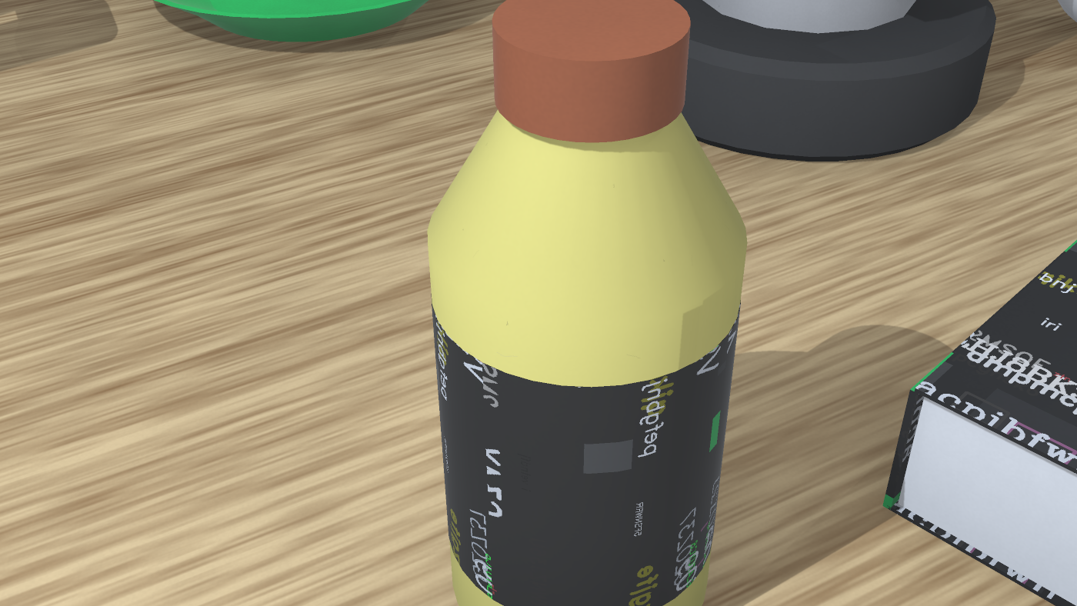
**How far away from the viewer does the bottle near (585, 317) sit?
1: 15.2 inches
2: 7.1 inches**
2: 7.1 inches

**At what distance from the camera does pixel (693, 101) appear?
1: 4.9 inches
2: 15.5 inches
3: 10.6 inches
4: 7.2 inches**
2: 15.5 inches

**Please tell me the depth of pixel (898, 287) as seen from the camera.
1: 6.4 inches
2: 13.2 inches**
2: 13.2 inches

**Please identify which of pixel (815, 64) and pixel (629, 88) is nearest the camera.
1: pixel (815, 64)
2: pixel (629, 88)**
2: pixel (629, 88)

